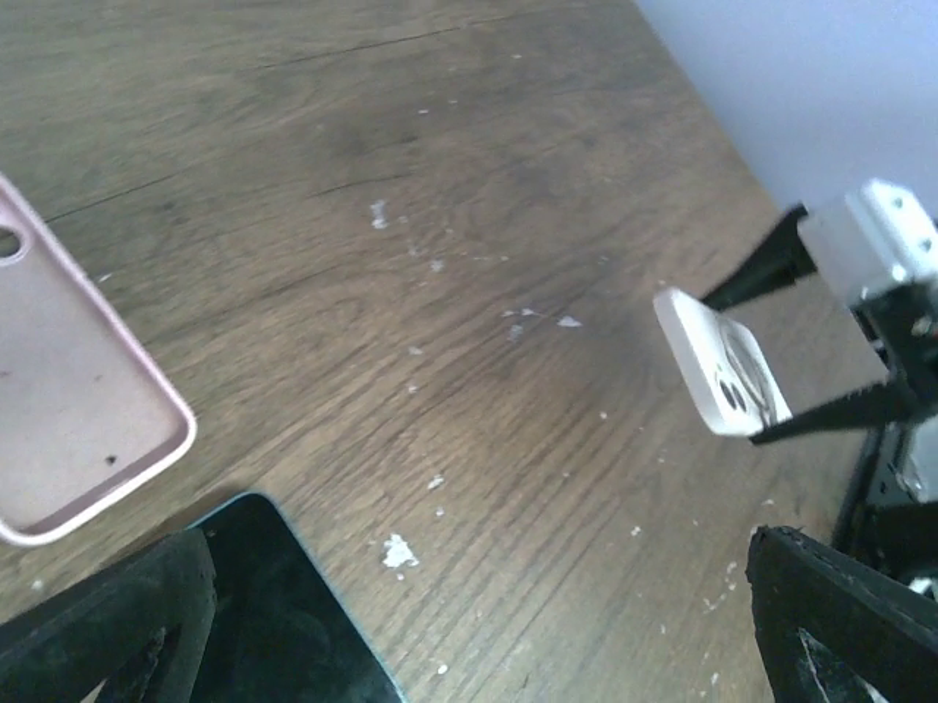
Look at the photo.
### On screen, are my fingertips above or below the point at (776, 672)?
above

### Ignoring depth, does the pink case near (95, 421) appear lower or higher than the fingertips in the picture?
higher

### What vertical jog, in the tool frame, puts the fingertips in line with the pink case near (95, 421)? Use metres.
down: 0.051 metres

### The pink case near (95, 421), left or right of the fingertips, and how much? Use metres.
left: 0.156 metres

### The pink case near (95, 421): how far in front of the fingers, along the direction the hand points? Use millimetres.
129 millimetres

